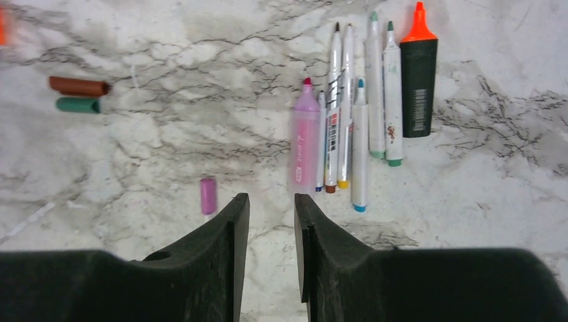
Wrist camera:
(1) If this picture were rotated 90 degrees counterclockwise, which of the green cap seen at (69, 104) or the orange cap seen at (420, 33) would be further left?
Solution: the orange cap
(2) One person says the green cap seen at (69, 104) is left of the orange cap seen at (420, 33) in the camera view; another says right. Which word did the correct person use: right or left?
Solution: left
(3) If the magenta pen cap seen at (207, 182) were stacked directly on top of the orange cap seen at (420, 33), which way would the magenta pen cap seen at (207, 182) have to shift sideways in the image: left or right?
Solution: right
